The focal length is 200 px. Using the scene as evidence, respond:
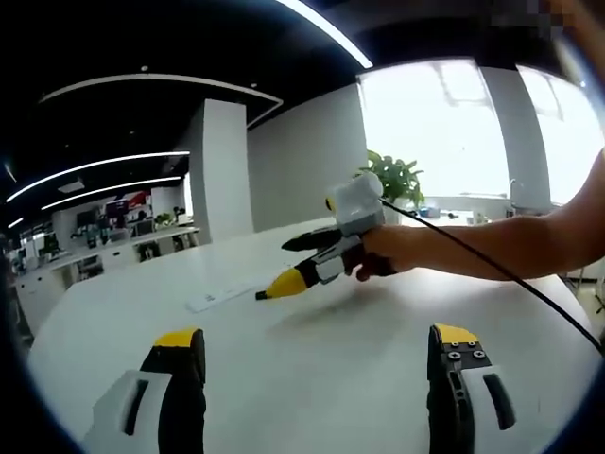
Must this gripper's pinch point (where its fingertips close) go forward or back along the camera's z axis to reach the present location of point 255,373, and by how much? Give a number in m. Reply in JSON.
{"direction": "forward", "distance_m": 0.027}

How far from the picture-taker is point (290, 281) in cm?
23.3

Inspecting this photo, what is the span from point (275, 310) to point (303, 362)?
0.113 m

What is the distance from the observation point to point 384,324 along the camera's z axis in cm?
21.0

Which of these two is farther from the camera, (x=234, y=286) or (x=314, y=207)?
(x=314, y=207)

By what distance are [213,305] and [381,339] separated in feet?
0.842

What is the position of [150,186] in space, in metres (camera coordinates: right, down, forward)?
(-4.455, -1.426, 4.060)

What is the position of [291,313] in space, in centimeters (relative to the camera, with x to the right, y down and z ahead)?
(-2.8, 10.2, 25.9)

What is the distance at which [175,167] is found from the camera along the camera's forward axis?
444.1cm

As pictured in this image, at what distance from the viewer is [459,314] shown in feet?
0.624

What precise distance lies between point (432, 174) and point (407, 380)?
2389 millimetres

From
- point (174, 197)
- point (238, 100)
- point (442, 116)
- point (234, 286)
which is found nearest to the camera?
point (234, 286)

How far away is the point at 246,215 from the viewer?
2.702m

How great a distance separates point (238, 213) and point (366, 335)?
8.778 ft

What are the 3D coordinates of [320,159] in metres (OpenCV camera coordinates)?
(0.118, -1.101, 2.646)

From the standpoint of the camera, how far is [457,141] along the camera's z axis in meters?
1.629

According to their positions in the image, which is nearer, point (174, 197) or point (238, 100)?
point (238, 100)

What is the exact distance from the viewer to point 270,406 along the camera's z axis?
11.4 cm

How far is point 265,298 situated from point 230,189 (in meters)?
2.500

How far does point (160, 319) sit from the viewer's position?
0.230 metres

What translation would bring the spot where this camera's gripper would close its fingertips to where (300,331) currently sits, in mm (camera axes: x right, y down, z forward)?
(-12, 58, 93)

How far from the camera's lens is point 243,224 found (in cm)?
267.8

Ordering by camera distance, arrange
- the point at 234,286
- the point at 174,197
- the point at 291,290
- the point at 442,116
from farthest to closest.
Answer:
the point at 174,197
the point at 442,116
the point at 234,286
the point at 291,290

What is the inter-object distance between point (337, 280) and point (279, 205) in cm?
307.5

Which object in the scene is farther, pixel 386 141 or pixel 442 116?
pixel 386 141

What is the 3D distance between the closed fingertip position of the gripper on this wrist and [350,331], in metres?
0.111

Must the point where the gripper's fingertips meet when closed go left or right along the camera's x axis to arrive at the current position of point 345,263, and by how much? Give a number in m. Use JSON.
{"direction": "right", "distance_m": 0.043}
